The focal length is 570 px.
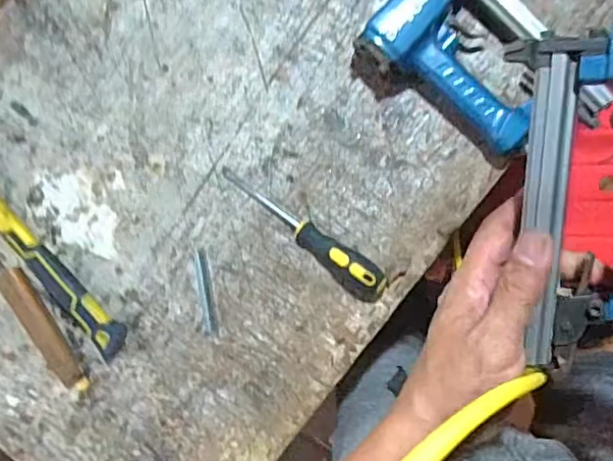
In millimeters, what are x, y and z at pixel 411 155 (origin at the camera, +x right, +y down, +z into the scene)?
(99, -70, 535)

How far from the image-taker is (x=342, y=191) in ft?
1.80

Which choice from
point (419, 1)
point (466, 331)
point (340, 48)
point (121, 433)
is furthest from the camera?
point (121, 433)

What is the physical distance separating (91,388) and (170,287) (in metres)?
0.14

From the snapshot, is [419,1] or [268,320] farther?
[268,320]

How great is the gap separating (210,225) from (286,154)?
4.14 inches

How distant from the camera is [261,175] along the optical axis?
56.0 cm

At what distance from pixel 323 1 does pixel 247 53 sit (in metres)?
0.09

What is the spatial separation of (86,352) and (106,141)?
220 millimetres

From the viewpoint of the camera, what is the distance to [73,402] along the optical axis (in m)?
0.60

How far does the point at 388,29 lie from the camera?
488 mm

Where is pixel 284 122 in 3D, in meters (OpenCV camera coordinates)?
(-0.021, -0.104, 0.554)

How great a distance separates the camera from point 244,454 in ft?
1.89

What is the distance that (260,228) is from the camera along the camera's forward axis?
56.3 cm

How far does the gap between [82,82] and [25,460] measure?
1.349 ft

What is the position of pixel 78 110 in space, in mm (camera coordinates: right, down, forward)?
(-233, -123, 585)

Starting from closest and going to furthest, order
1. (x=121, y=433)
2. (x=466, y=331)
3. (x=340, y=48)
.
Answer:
(x=466, y=331) → (x=340, y=48) → (x=121, y=433)

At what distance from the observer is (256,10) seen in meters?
0.55

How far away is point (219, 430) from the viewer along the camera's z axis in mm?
578

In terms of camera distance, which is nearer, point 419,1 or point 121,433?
point 419,1

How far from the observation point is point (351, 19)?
53.9cm

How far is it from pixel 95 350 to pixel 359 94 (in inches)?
14.70
